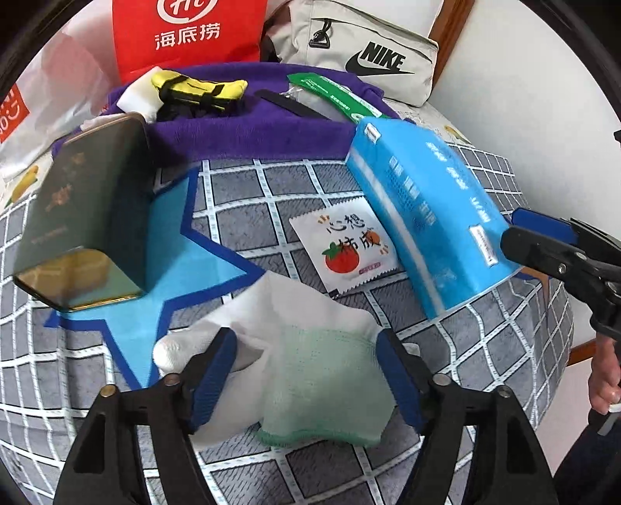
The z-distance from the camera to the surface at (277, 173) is 7.1 in.
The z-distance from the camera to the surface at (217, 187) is 6.4 in.
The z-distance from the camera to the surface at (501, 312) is 6.3 in.
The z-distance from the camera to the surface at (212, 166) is 6.7 in.
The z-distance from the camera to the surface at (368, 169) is 6.8 in.
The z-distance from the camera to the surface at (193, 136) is 5.8 in.
